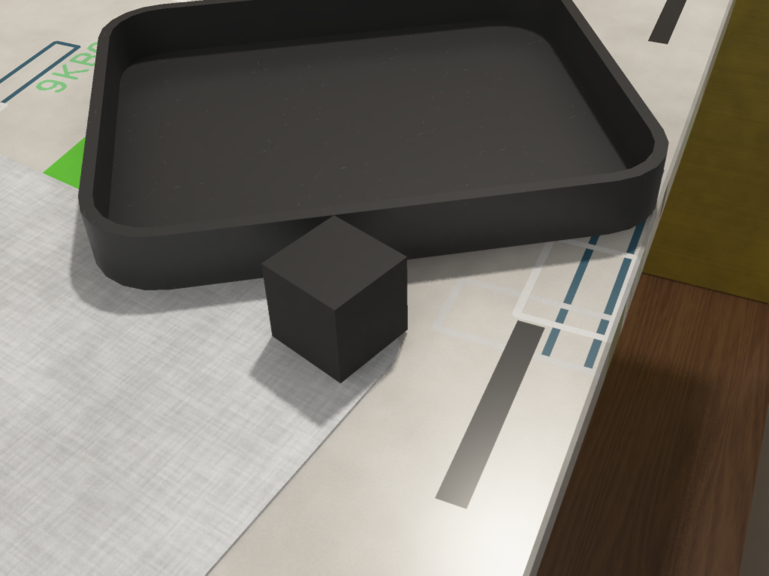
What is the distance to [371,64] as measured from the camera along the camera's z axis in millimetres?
590

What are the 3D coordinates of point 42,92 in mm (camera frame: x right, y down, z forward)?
(-212, -121, 583)

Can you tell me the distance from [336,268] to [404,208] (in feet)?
0.20

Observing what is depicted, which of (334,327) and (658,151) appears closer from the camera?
(334,327)

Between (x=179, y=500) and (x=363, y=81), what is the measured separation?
30.9cm

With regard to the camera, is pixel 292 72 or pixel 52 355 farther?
pixel 292 72

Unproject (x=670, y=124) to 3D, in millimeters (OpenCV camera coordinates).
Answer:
(164, -94, 540)

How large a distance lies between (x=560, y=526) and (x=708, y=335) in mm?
455

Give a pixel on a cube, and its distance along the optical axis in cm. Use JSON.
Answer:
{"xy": [336, 297], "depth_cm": 37.4}

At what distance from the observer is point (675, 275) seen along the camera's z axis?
160.4cm

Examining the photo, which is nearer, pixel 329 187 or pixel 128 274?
pixel 128 274

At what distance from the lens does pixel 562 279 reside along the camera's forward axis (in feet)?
1.46

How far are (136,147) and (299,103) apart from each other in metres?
0.10

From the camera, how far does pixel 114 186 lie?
1.643ft

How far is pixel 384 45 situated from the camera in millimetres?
608

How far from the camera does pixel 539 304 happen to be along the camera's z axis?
43.2 cm

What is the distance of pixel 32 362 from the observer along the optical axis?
16.16 inches

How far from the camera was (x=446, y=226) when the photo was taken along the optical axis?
446 millimetres
